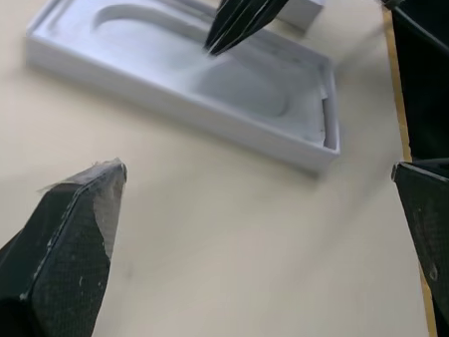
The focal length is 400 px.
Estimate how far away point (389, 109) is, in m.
0.28
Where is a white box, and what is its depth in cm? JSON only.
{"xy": [124, 36], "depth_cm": 22.4}
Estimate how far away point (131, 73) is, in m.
0.20
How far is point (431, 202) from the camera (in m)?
0.09
